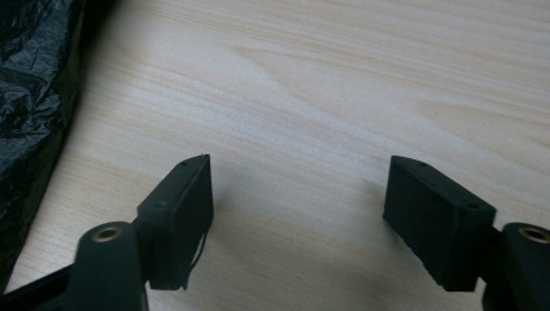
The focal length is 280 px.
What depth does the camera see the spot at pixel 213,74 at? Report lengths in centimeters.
That's 16.5 cm.
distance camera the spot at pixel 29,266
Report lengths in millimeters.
I'd estimate 135 mm.
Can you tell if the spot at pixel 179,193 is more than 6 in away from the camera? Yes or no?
No
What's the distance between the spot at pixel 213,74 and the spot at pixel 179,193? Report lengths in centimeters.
They're about 10.6 cm apart.
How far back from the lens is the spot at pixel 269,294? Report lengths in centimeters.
I'd say 12.8 cm.
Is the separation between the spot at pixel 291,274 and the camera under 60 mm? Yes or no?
No
